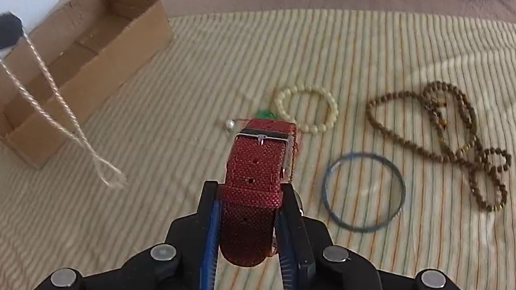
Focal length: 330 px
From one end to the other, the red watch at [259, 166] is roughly 5.6 cm.
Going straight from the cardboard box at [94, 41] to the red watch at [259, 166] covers 42.4 cm.
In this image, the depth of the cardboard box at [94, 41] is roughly 44.7 cm.
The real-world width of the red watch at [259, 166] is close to 2.0 cm.
